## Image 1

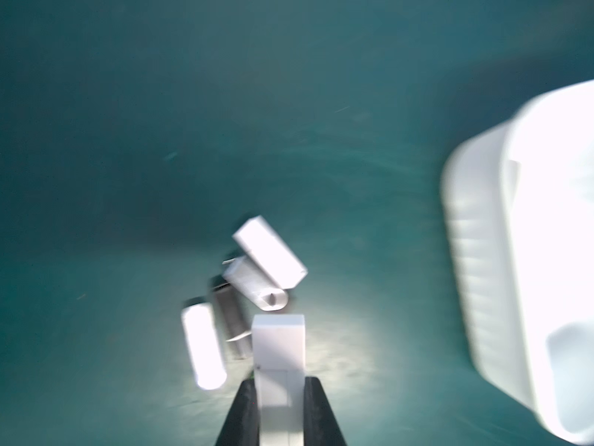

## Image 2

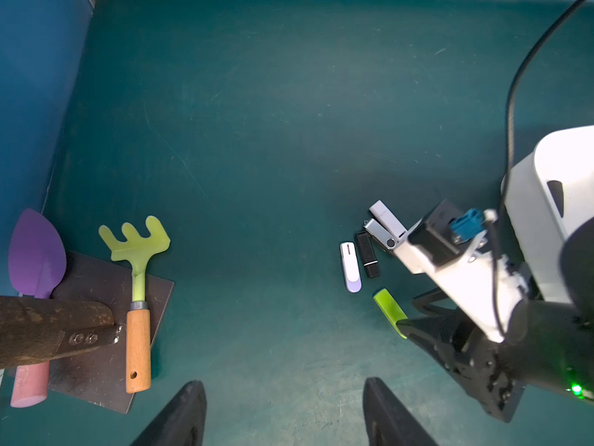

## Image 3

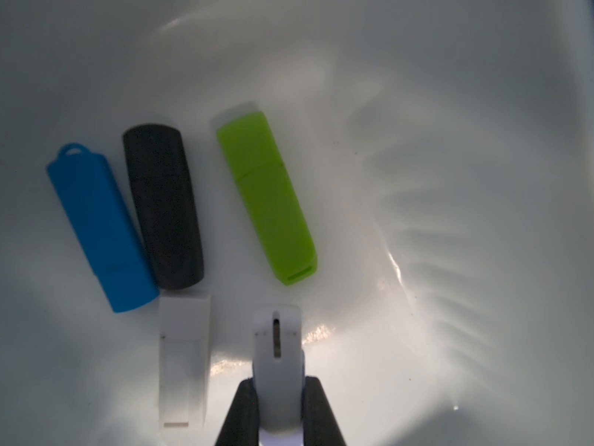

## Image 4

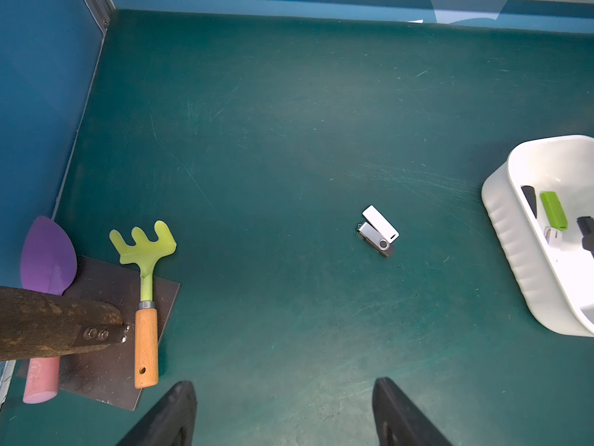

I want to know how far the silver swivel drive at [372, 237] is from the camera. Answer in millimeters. 341 mm.
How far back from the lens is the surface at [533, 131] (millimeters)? 428 mm.
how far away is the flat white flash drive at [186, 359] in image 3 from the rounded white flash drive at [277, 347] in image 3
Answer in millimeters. 45 mm.
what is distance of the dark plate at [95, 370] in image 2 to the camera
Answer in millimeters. 265 mm.
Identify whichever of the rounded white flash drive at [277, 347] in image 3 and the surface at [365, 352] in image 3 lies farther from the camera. The surface at [365, 352] in image 3.
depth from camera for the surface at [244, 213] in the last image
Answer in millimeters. 346 mm.
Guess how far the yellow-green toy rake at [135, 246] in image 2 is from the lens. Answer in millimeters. 296 mm.
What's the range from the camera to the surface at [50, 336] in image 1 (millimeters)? 156 mm.
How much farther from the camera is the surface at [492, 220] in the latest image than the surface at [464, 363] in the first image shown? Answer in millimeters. 123 mm.
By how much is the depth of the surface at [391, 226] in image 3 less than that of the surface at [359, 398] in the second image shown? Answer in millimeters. 173 mm.
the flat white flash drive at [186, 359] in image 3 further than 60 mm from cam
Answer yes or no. Yes.
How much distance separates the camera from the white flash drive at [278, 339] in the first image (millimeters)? 81 mm.
